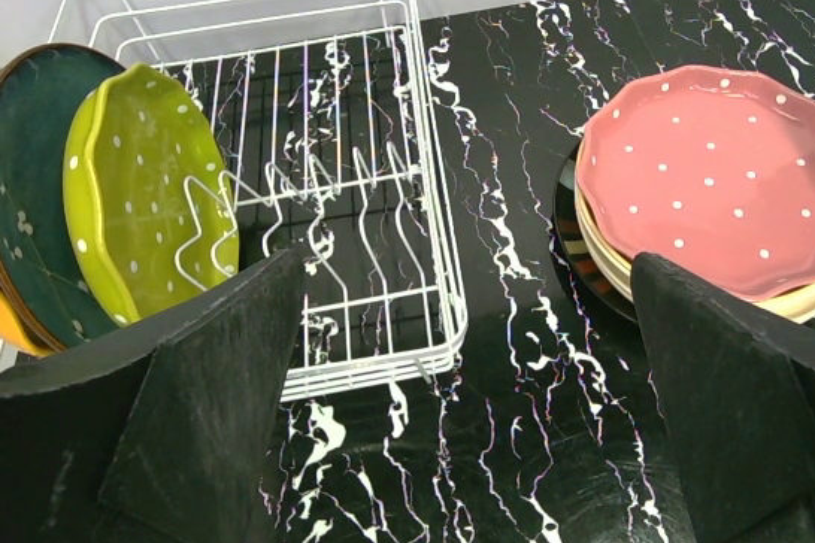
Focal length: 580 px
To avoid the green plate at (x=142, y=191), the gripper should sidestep right.
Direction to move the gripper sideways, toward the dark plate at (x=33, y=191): left.
